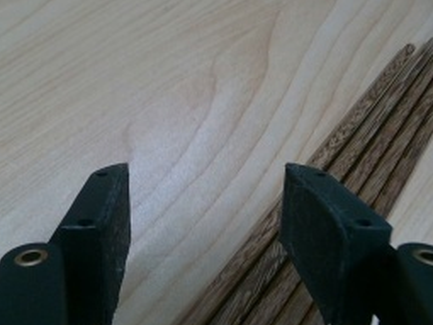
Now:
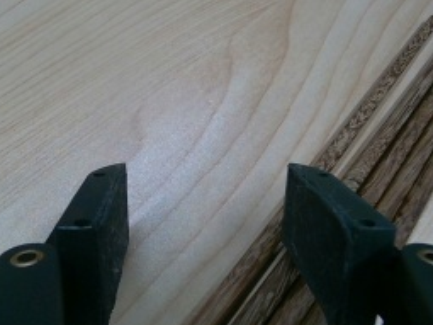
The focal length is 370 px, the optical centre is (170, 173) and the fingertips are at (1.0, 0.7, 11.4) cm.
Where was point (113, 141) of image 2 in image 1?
[104, 154]
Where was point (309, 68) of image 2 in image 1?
[287, 87]
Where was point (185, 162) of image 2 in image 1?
[172, 173]
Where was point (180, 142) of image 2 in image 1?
[167, 154]
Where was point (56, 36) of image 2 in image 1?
[52, 56]
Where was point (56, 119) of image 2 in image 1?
[52, 133]
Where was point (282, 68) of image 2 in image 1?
[262, 87]
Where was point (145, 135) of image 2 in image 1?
[134, 148]
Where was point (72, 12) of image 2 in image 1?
[67, 34]
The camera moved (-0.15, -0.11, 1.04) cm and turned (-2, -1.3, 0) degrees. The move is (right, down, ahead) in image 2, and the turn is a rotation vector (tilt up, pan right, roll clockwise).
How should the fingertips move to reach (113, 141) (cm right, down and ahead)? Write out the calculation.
In image 1: (104, 154)
Lens distortion: small
Without the rotation = (104, 154) rotated by (2, 1.3, 0) degrees = (112, 141)
Disparity in x = 112 - 113 = -1 px, too small to triangulate
Estimated depth ~ 12.8 cm
Right of the camera = (x - centre x) * depth / focal length = (113 - 170) * 12.8 / 370 = -2.0 cm
Down from the camera = (y - centre y) * depth / focal length = (141 - 173) * 12.8 / 370 = -1.1 cm
Offset = (right, down, depth) - fingertips = (-2.0, -1.1, 12.8) - (1.0, 0.7, 11.4) = (-3.0, -1.8, 1.4) cm
Between the fingers? no
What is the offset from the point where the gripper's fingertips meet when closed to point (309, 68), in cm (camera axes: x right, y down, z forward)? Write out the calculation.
In image 1: (287, 87)
Lens distortion: small
Without the rotation = (287, 87) rotated by (2, 1.3, 0) degrees = (297, 73)
Disparity in x = 297 - 309 = -12 px
Pixels from centre = 297 - 170 = 127 px
Depth = (focal length * move right - pixels from centre * move ahead) / disparity = (370 * (-0.15) - 127 * 1.04) / (-12) = (-55.5 - 132.08) / (-12) = -187.58 / (-12) = 15.6 cm
Right of the camera = (x - centre x) * depth / focal length = (309 - 170) * 15.6 / 370 = 5.9 cm
Down from the camera = (y - centre y) * depth / focal length = (68 - 173) * 15.6 / 370 = -4.4 cm
Offset = (right, down, depth) - fingertips = (5.9, -4.4, 15.6) - (1.0, 0.7, 11.4) = (4.9, -5.1, 4.2) cm
Between the fingers? no
